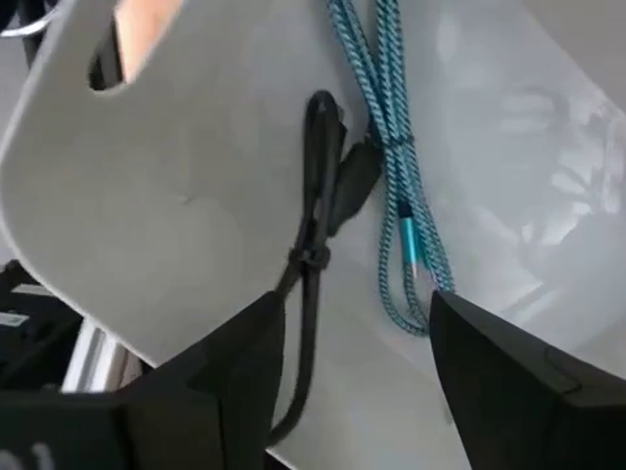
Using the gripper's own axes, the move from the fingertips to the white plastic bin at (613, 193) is 0.096 m right, 0.017 m up and 0.049 m forward.
